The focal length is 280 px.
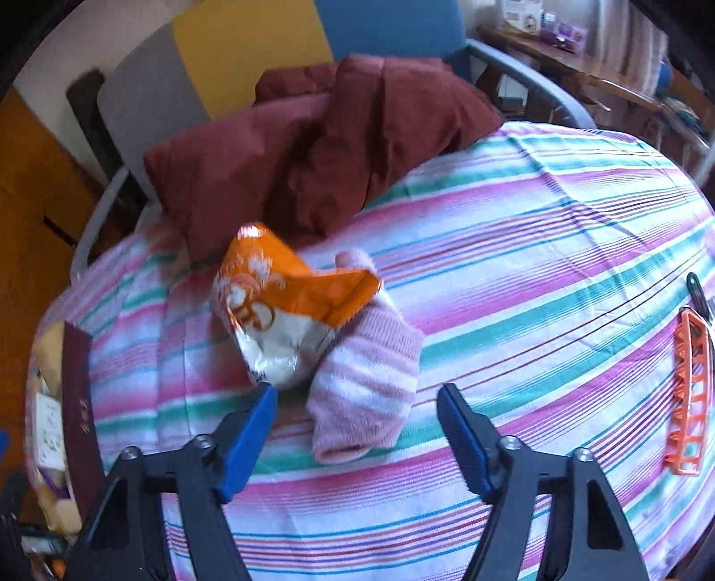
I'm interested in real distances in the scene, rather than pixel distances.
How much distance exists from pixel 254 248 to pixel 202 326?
96 millimetres

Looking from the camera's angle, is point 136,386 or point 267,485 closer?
point 267,485

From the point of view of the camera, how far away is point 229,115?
200mm

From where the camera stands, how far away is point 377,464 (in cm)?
13.9

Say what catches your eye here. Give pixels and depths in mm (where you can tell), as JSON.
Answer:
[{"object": "orange plastic rack", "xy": [688, 398]}, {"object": "rolled pink sock", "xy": [367, 380], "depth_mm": 125}, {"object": "dark red booklet", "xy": [78, 402]}, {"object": "black clip", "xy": [697, 290]}, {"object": "striped cloth", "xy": [514, 250], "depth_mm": 169}, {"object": "maroon jacket", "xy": [335, 147], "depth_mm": 179}]

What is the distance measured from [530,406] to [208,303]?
24.7 centimetres

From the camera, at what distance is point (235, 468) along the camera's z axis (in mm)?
67

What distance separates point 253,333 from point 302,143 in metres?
0.15

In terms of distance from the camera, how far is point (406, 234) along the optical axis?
0.19 m

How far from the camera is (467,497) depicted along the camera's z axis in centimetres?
11.9

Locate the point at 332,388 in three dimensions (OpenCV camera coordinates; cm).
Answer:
(-1.0, 3.7, 12.5)

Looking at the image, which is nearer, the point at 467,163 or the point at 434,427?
the point at 434,427

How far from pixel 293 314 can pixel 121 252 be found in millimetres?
371

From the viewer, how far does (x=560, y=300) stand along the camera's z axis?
148 millimetres

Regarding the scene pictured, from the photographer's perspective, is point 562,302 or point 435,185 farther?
point 435,185

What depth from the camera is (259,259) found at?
14.7 centimetres

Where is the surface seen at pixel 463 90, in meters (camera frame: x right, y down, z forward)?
(0.101, -0.200, 0.180)

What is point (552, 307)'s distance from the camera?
0.15 m
